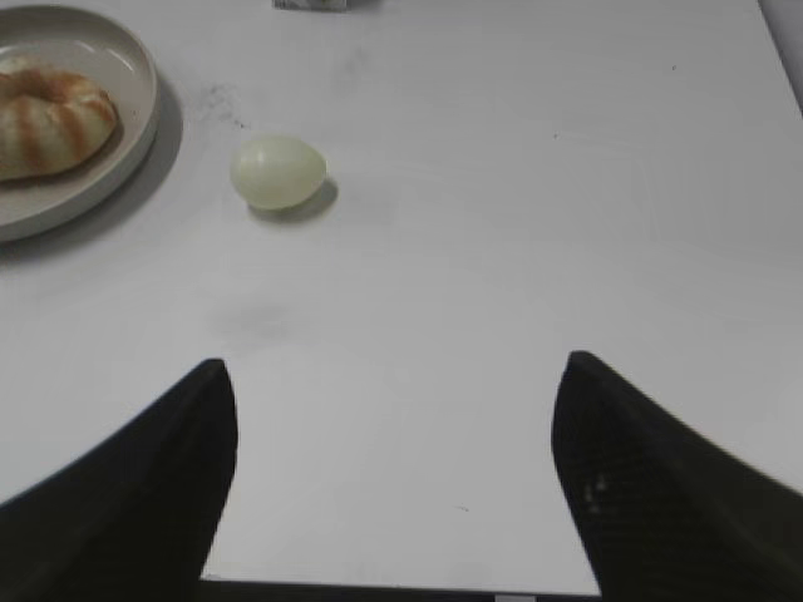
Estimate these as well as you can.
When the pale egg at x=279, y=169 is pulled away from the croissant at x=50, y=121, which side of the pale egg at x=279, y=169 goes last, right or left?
left
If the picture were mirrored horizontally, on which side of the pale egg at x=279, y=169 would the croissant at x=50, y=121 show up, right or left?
right
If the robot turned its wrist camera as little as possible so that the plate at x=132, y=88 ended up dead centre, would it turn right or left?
left
